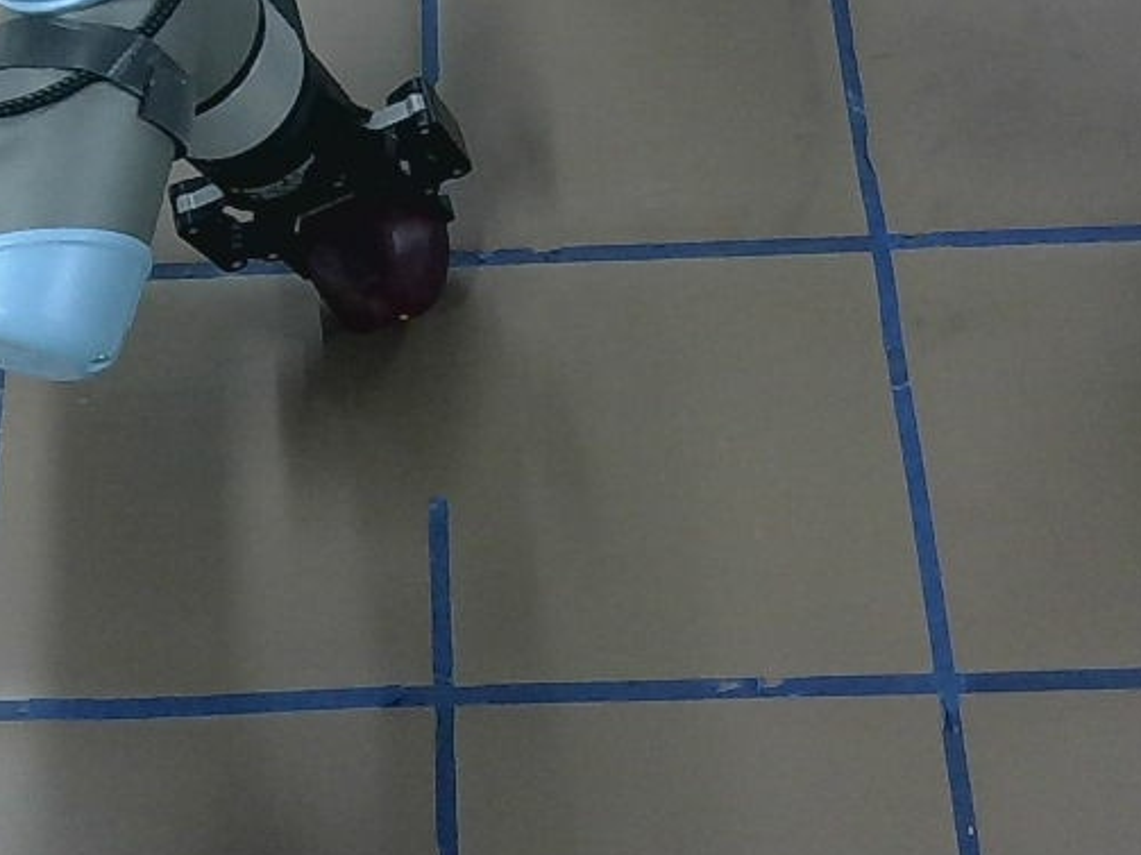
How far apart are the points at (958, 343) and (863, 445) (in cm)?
8.0
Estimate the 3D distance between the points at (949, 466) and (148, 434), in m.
0.422
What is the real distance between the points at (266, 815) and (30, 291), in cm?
34.8
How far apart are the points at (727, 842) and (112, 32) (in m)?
0.474
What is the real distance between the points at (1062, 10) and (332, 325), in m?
0.467
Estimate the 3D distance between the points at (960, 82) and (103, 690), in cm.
58.2
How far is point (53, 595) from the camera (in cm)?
81.8
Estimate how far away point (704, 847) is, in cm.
74.8
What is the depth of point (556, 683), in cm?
78.1
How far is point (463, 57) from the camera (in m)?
0.941
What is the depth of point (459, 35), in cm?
94.5
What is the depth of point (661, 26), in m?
0.941
